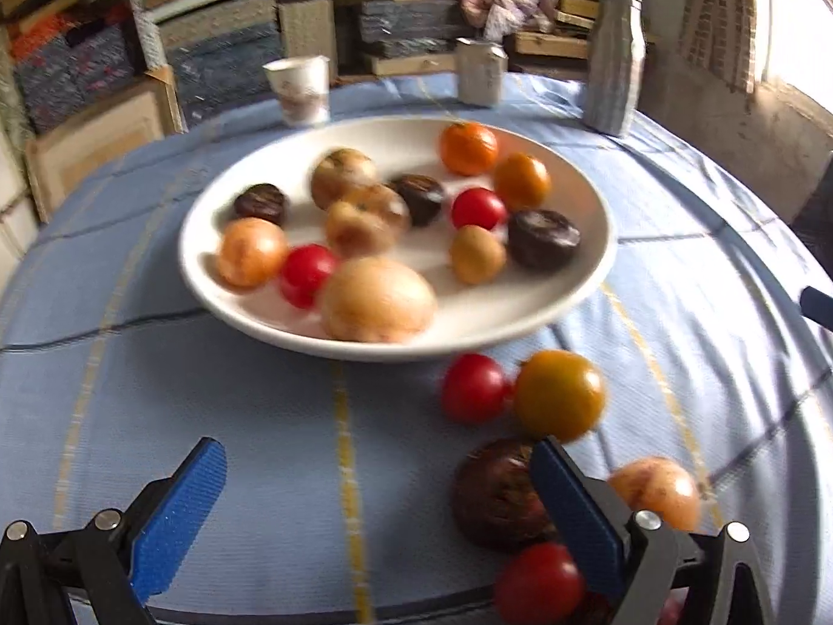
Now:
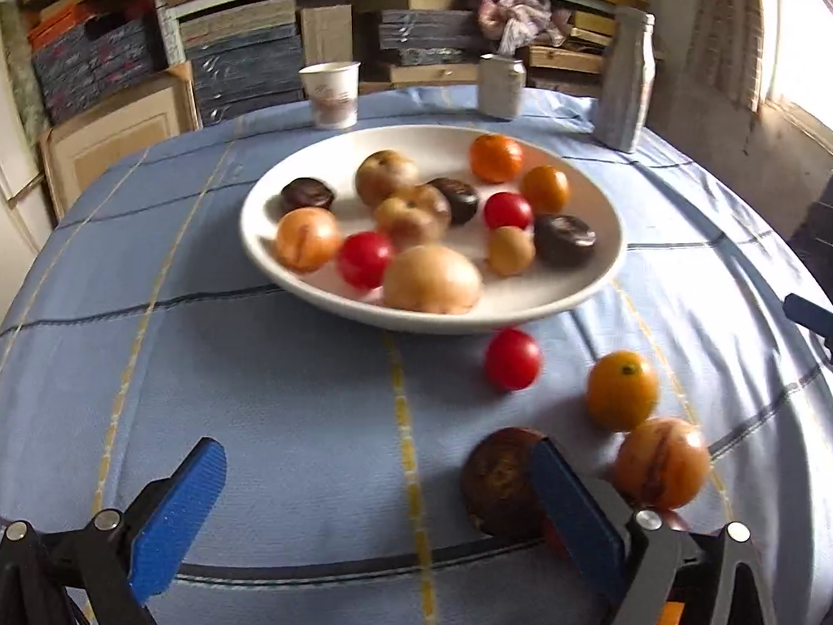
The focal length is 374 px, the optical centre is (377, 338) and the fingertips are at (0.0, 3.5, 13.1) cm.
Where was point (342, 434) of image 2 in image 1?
[279, 476]
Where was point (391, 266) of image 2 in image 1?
[327, 284]
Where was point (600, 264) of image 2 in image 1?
[584, 265]
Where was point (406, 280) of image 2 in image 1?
[341, 301]
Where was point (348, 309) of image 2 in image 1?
[273, 337]
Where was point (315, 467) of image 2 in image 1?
[252, 511]
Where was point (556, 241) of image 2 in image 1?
[532, 241]
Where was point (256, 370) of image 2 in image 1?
[197, 401]
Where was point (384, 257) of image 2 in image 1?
[324, 273]
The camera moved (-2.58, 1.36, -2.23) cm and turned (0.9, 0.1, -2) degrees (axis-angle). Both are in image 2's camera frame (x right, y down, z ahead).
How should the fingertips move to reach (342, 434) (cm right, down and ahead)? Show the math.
Match in image 1: (279, 476)
Lens distortion: too large to triangulate
Depth by eye ≈ 16.1 cm
Right of the camera = (x − centre x) × depth / focal length = (342 − 377) × 16.1 / 374 = -1.5 cm
Down from the camera = (y − centre y) × depth / focal length = (434 − 338) × 16.1 / 374 = 4.1 cm
From the fingertips = (right, down, depth) − fingertips = (-1.5, 4.1, 16.1) − (0.0, 3.5, 13.1) = (-1.5, 0.6, 3.0) cm
Is that point where the fingertips would close? no
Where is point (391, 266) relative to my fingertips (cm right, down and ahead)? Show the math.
Match in image 1: (327, 284)
Lens distortion: small
Without the rotation = (327, 284) rotated by (-0.9, -0.1, 2) degrees = (328, 288)
Shift in x = 328 − 391 = -63 px
Pixels from centre = 328 − 377 = -49 px
Depth = (focal length × move right − pixels from centre × move ahead) / shift = (374 × (-2.58) − (-49) × (-2.23)) / (-63) = (-964.92 − 109.27) / (-63) = -1074.19 / (-63) = 17.1 cm
Right of the camera = (x − centre x) × depth / focal length = (391 − 377) × 17.1 / 374 = 0.6 cm
Down from the camera = (y − centre y) × depth / focal length = (266 − 338) × 17.1 / 374 = -3.3 cm
From the fingertips = (right, down, depth) − fingertips = (0.6, -3.3, 17.1) − (0.0, 3.5, 13.1) = (0.6, -6.8, 4.0) cm
Is that point where the fingertips would close? no
